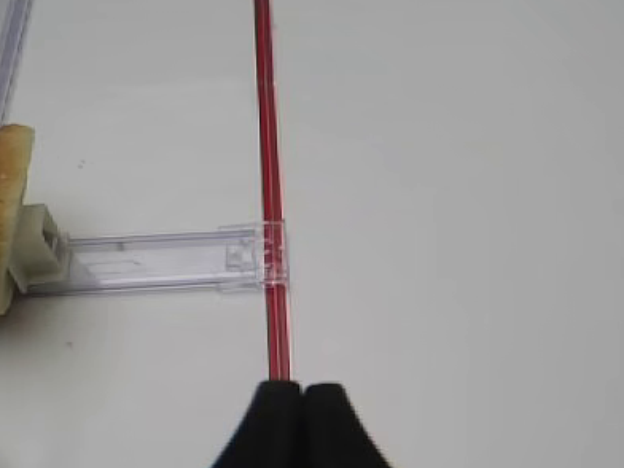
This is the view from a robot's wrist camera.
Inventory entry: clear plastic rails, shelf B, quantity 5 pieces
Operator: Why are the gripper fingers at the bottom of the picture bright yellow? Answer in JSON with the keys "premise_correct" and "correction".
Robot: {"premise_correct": false, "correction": "The gripper fingers at the bottom are black, not bright yellow."}
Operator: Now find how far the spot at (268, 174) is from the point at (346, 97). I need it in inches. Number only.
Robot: 2.7
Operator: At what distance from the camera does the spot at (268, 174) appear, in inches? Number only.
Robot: 15.4
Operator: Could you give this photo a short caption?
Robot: Gripper above a pale, lined surface
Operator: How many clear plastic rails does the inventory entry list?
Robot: 5 pieces
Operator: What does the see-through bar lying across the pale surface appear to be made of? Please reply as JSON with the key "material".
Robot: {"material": "clear plastic"}
